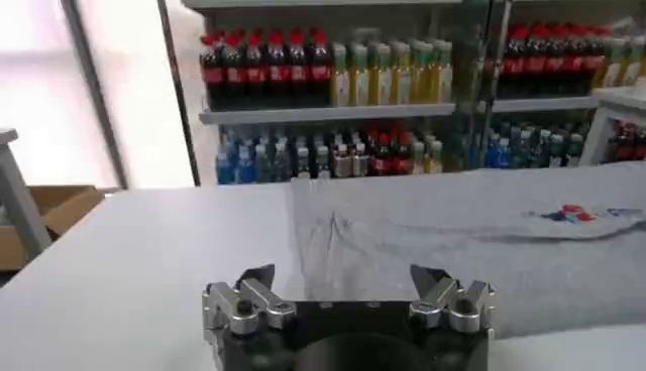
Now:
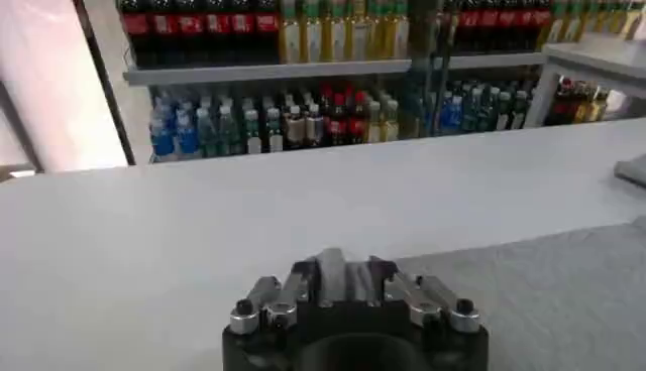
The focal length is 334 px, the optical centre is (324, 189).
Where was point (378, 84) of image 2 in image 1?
[425, 125]
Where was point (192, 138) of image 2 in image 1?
[250, 170]
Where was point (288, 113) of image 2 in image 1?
[336, 151]
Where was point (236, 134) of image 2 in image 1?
[289, 169]
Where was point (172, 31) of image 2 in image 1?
[240, 80]
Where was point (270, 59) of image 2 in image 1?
[322, 103]
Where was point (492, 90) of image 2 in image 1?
[541, 132]
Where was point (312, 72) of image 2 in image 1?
[360, 114]
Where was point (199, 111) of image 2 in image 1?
[258, 147]
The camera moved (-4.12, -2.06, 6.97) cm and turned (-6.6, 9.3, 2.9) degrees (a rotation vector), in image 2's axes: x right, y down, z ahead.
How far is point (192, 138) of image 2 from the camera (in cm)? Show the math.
In image 1: (250, 170)
Lens distortion: small
Corrected for the turn = (250, 170) rotated by (6.6, -9.3, -2.9) degrees = (187, 134)
Shift in x = 187 - 192 = -5 px, too small to triangulate
Depth: about 107.2 cm
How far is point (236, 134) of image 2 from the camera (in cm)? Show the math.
In image 1: (289, 169)
Lens distortion: small
Corrected for the turn = (289, 169) rotated by (6.6, -9.3, -2.9) degrees = (230, 132)
Shift in x = 230 - 236 = -6 px, too small to triangulate
Depth: about 111.0 cm
